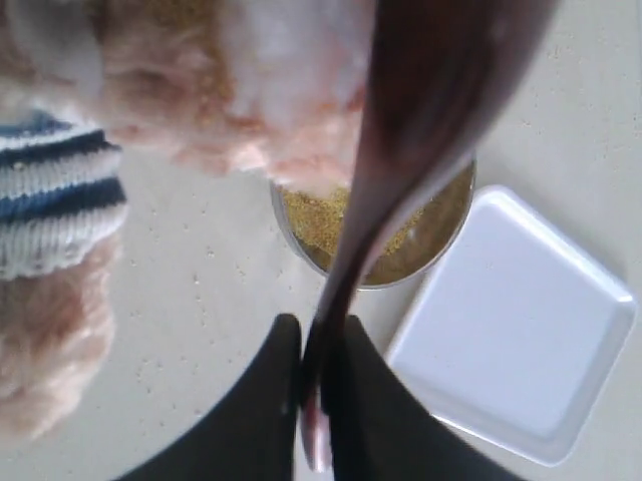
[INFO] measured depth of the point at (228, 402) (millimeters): 79
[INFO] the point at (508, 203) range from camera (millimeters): 422
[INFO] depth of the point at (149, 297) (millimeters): 320
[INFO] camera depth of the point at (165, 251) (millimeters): 319
